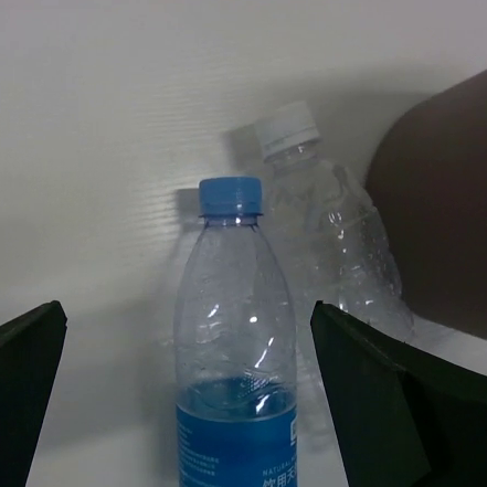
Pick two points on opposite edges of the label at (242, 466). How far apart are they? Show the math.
Real size ≈ 5.8 cm
Endpoints: (179, 466), (296, 466)
Size in the image = 296 − 179 = 117 px
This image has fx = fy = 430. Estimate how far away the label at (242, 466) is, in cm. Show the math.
Distance from the camera = focal length × real size ÷ size in the image = 430 × 5.8 ÷ 117 = 21.3 cm
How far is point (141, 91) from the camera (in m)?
0.238
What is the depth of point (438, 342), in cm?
29.6
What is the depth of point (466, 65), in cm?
29.0
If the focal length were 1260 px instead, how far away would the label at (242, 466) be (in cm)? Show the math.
Distance from the camera = focal length × real size ÷ size in the image = 1260 × 5.8 ÷ 117 = 62.5 cm
